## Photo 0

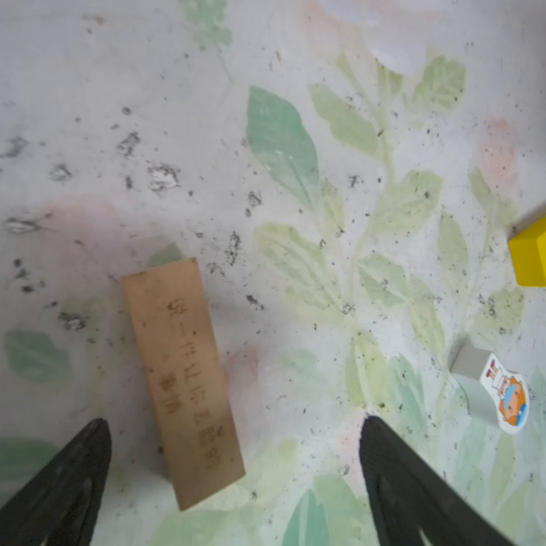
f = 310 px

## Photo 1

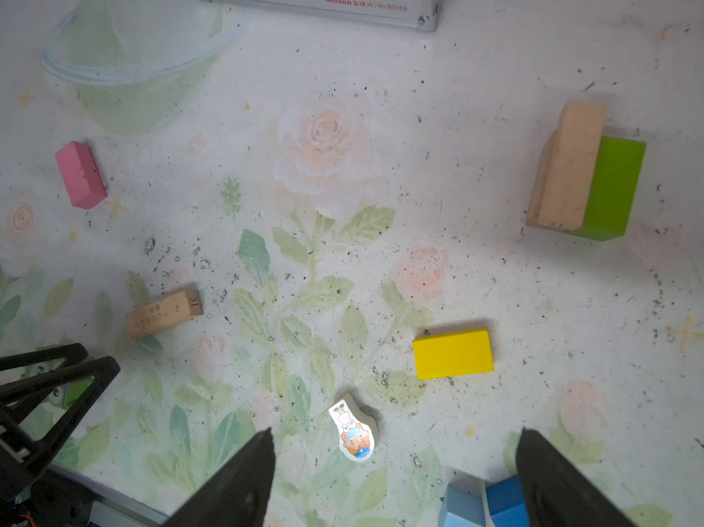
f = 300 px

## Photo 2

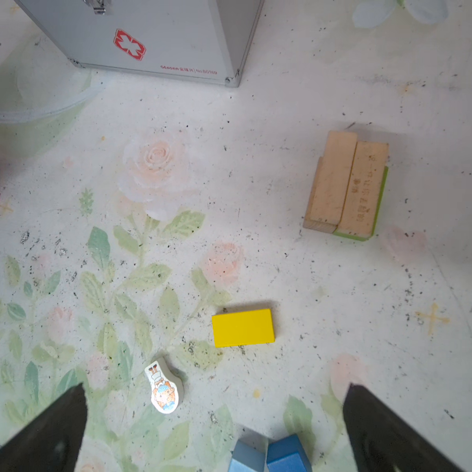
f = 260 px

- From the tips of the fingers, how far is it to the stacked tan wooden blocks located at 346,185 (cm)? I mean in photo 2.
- ~20.2 centimetres
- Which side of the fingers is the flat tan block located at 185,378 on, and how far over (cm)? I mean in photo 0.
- left: 1.6 centimetres
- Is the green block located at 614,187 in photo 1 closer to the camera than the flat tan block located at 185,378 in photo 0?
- no
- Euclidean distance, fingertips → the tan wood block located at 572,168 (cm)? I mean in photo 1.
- ~19.3 centimetres
